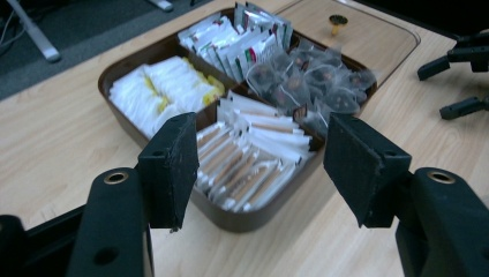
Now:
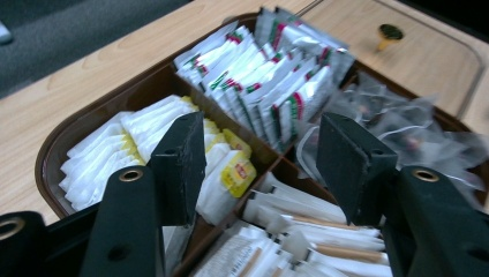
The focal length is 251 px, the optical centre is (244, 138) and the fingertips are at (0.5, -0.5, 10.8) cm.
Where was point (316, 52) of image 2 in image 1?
[269, 27]
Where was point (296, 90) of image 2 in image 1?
[252, 47]
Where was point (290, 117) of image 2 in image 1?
[246, 62]
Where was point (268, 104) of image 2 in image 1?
[233, 56]
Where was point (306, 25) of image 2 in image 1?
[263, 12]
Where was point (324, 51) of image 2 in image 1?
[273, 25]
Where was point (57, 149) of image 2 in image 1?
[107, 81]
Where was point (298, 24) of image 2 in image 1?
[259, 11]
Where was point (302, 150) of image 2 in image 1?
[248, 75]
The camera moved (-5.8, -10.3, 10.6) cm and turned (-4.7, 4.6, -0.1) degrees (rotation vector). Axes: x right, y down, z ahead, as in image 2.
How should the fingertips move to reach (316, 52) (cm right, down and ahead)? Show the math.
In image 1: (269, 27)
Lens distortion: small
Without the rotation = (269, 27) rotated by (4.7, -4.6, 0.1) degrees = (250, 2)
Disparity in x = 250 - 316 = -66 px
Pixels from centre = 250 - 244 = 6 px
Depth = (focal length * move right - pixels from centre * move ahead) / disparity = (251 * (-5.8) - 6 * 10.6) / (-66) = (-1455.8 - 63.6) / (-66) = -1519.4 / (-66) = 23.0 cm
Right of the camera = (x - centre x) * depth / focal length = (316 - 244) * 23.0 / 251 = 6.6 cm
Down from the camera = (y - centre y) * depth / focal length = (52 - 138) * 23.0 / 251 = -7.9 cm
From the fingertips = (right, down, depth) - fingertips = (6.6, -7.9, 23.0) - (0.5, -0.5, 10.8) = (6.1, -7.4, 12.2) cm
Is that point where the fingertips would close? no
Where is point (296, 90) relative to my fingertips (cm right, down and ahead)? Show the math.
In image 1: (252, 47)
Lens distortion: small
Without the rotation = (252, 47) rotated by (4.7, -4.6, 0.1) degrees = (232, 23)
Disparity in y = 23 - 90 = -67 px
Pixels from centre = 23 - 138 = -115 px
Depth = (focal length * move down - pixels from centre * move ahead) / disparity = (251 * (-10.3) - (-115) * 10.6) / (-67) = (-2585.3 - (-1219)) / (-67) = -1366.3 / (-67) = 20.4 cm
Right of the camera = (x - centre x) * depth / focal length = (296 - 244) * 20.4 / 251 = 4.2 cm
Down from the camera = (y - centre y) * depth / focal length = (90 - 138) * 20.4 / 251 = -3.9 cm
From the fingertips = (right, down, depth) - fingertips = (4.2, -3.9, 20.4) - (0.5, -0.5, 10.8) = (3.7, -3.4, 9.6) cm
Is that point where the fingertips would close? no
